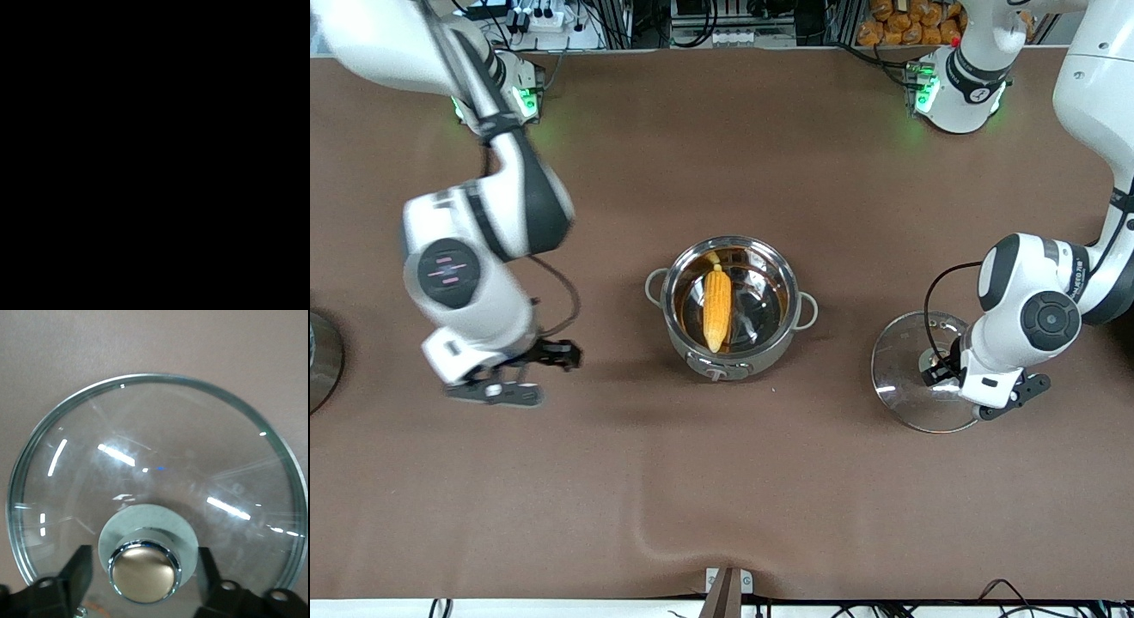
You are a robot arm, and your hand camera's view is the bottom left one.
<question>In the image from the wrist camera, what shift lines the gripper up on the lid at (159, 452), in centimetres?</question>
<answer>0.9 right, 7.0 up</answer>
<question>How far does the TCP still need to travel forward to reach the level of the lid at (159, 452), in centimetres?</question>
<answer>4.7</answer>
